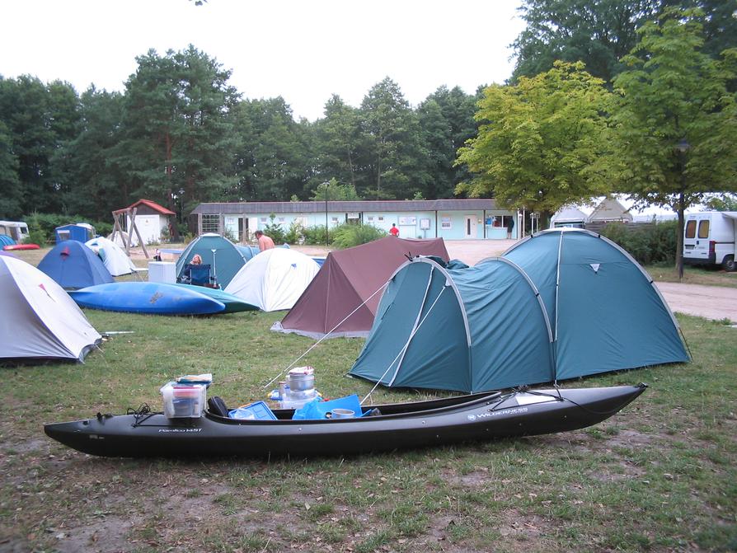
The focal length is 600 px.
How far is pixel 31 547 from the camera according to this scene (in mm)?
3566

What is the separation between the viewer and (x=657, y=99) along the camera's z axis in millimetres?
16672

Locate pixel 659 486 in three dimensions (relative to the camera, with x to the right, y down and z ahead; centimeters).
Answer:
(205, 149, 423)

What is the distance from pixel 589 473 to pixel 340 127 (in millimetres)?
51951

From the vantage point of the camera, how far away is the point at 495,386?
647cm

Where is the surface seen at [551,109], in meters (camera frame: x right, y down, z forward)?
(6.68, -6.12, 21.89)

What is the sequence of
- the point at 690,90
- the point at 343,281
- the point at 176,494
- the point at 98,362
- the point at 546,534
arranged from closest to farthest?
the point at 546,534 < the point at 176,494 < the point at 98,362 < the point at 343,281 < the point at 690,90

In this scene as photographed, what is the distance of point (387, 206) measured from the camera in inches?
1684

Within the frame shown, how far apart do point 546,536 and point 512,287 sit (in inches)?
152

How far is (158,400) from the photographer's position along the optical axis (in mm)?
6535

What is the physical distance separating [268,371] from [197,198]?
41.0 meters

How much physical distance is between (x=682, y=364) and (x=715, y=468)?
3406mm

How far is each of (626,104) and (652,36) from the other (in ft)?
6.41

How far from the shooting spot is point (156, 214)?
41.0 m

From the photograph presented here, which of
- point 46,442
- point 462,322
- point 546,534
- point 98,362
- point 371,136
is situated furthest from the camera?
point 371,136

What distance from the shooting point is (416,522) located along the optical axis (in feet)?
12.4

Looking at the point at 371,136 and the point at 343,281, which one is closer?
the point at 343,281

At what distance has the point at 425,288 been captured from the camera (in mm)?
6945

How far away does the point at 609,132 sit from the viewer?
1767 cm

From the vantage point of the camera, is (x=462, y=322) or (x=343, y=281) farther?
(x=343, y=281)

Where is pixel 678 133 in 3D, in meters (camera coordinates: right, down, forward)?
(8.66, -3.98, 16.70)

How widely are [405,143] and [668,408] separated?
49573mm
